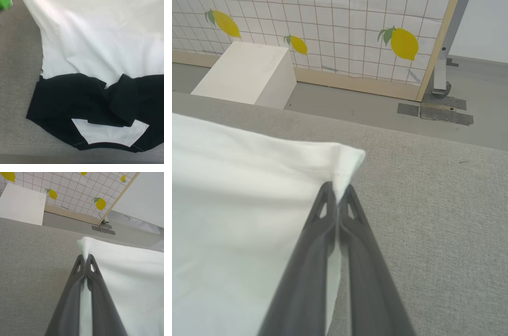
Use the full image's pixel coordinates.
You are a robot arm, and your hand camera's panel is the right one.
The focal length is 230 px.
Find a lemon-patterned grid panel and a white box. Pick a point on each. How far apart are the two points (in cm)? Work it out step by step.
Lemon-patterned grid panel: at (333, 32), depth ~ 69.0 cm
White box: at (249, 74), depth ~ 73.1 cm
Gap across the image ~ 28.8 cm
Depth gap = 73.1 - 69.0 = 4.1 cm
Total distance = sqrt(gap across the image**2 + depth gap**2) = sqrt(28.8**2 + 4.1**2) = 29.1 cm
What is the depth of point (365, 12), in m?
0.61
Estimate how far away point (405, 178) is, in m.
0.27
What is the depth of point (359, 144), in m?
0.31
